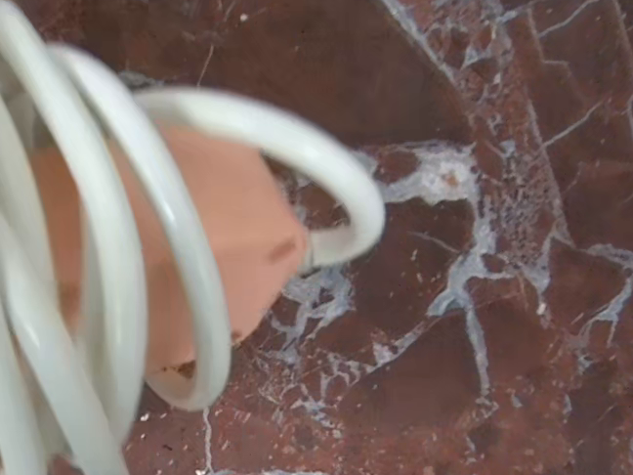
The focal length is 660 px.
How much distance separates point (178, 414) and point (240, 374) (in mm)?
23

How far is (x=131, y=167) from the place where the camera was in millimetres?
114

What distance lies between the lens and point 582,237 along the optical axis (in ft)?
0.855

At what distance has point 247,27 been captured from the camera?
0.211m

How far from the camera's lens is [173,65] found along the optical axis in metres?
0.200

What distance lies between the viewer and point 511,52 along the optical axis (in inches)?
9.97

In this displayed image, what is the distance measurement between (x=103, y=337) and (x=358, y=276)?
12.4 cm

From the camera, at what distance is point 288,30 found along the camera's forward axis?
21.7cm

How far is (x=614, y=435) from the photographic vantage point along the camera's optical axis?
0.261 m

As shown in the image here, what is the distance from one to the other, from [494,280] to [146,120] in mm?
159

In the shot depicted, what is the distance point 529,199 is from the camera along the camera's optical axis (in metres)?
0.252

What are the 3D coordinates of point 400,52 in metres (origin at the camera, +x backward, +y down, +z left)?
(-0.234, -0.052, -0.023)

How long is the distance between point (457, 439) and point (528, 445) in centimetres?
2.9

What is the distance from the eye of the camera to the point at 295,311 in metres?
0.209

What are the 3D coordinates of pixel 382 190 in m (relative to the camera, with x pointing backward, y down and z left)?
(-0.227, -0.012, -0.018)

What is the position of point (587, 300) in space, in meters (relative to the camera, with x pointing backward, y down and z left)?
(-0.260, 0.024, -0.091)
